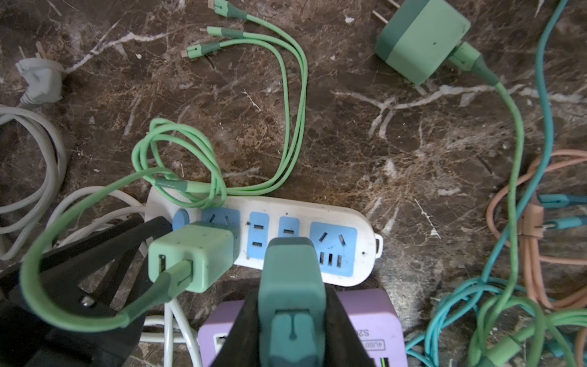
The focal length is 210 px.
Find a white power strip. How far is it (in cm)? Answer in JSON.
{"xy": [347, 243], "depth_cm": 14.9}
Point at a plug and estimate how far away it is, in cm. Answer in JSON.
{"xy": [202, 243], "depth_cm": 12.6}
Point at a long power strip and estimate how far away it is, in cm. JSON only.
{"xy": [367, 305], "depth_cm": 15.3}
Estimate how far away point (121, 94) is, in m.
0.213
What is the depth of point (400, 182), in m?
0.168
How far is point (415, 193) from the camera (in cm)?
16.7
